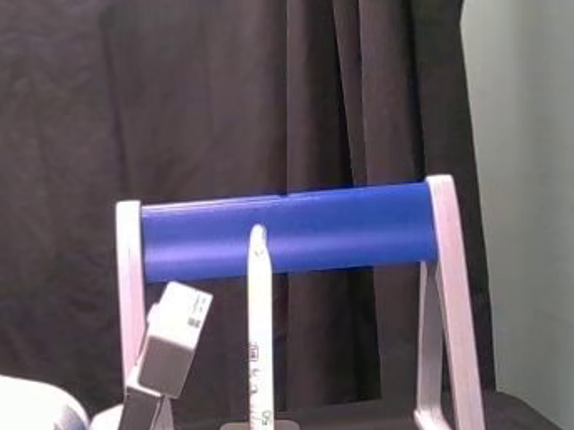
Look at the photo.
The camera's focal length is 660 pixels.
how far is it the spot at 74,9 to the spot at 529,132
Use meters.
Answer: 0.89 m
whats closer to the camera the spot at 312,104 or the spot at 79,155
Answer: the spot at 312,104
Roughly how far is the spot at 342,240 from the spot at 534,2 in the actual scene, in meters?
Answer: 0.77 m
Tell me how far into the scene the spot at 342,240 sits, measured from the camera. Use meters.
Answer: 0.58 m
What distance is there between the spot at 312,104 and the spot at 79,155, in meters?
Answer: 0.51 m
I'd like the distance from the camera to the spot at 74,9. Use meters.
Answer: 1.26 m
